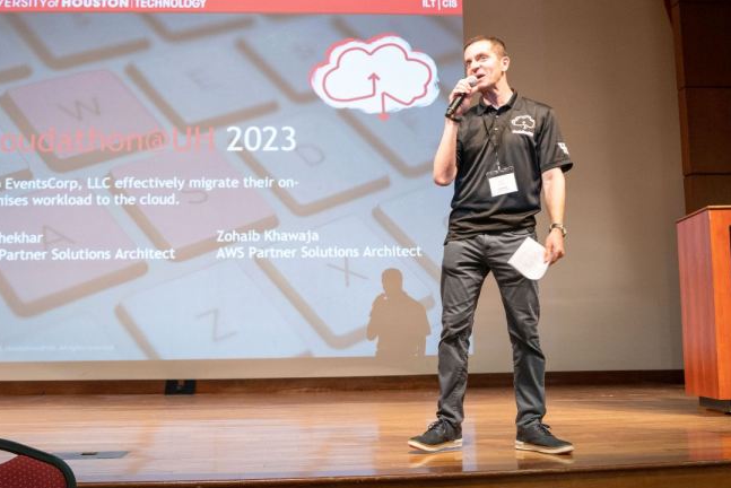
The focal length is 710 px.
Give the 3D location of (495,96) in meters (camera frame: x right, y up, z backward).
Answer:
(0.44, 0.50, -2.42)

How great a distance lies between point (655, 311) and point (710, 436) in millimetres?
2924

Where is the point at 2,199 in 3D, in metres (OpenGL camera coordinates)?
(-2.51, 0.31, -4.80)

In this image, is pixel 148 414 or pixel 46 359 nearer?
pixel 148 414

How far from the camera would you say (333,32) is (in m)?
5.18

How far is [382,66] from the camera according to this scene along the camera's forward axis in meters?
5.14

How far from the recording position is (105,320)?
482 cm

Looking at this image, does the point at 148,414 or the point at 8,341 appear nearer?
the point at 148,414

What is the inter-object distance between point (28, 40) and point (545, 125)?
13.5 feet

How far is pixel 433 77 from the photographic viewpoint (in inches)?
203

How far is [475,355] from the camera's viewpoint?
5.20m

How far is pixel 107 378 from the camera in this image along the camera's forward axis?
4847 mm

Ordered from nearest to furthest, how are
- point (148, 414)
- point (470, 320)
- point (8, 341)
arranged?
point (470, 320) < point (148, 414) < point (8, 341)

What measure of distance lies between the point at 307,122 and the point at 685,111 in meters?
2.85

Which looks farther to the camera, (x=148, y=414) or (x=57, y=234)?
(x=57, y=234)

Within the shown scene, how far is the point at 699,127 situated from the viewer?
544 cm

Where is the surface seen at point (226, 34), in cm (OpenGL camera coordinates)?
(-101, 152, -514)

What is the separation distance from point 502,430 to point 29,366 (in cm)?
346

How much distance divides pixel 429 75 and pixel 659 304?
96.1 inches

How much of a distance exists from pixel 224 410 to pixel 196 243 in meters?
1.47

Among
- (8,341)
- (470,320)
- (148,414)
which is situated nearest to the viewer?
(470,320)

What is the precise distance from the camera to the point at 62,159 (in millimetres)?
4897

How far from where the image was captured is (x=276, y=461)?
219cm
